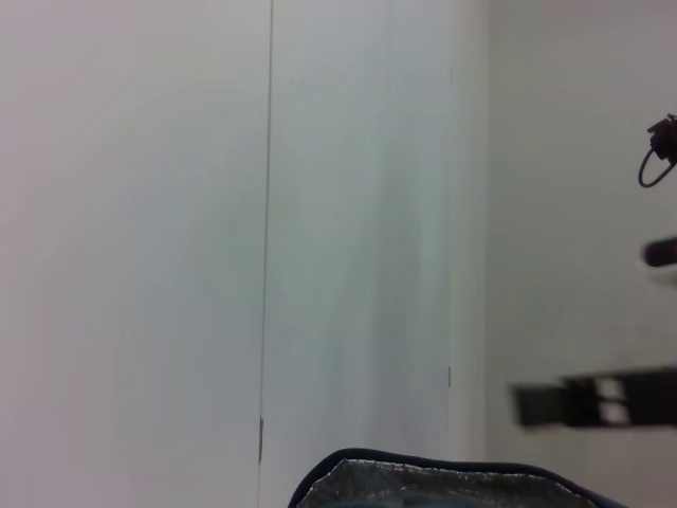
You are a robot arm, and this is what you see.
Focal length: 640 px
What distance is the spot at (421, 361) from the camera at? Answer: about 114.5cm
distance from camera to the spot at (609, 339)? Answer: about 151.5cm
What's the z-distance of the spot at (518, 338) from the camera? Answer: about 161.3cm
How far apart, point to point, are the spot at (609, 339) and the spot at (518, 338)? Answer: about 20.7cm
